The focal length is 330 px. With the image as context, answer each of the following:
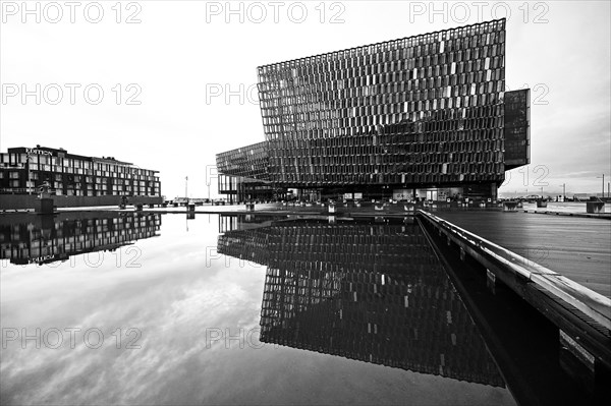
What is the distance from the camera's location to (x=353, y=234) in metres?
15.3

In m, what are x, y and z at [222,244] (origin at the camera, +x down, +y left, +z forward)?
(1.63, 3.23, 12.92)

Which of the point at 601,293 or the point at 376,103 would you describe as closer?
the point at 601,293

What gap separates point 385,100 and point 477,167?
2358cm

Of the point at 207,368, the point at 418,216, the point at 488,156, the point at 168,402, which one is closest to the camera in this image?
the point at 168,402

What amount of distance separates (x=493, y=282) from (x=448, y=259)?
9.78 ft

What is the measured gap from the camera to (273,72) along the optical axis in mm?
79125

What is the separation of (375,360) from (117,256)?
9323 millimetres

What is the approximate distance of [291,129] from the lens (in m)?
79.8

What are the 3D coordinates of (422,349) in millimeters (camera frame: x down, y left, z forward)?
(1810, -1439, 4094)

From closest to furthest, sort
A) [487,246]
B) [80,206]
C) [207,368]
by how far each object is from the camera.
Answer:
1. [207,368]
2. [487,246]
3. [80,206]

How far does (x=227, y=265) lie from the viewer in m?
9.12

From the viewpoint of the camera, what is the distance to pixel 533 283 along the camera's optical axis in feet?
14.7

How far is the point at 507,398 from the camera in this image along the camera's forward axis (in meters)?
2.98

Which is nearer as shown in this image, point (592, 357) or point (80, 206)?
point (592, 357)

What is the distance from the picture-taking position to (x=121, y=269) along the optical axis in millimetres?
8578

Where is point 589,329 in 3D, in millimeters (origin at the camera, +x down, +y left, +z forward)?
(1201, -2697, 3154)

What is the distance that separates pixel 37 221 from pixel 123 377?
2776cm

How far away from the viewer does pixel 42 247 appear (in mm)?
12227

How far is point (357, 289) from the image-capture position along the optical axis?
666cm

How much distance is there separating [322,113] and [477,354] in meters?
76.3

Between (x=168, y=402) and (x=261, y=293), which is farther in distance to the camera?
(x=261, y=293)

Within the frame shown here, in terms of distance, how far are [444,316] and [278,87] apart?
80.7 meters
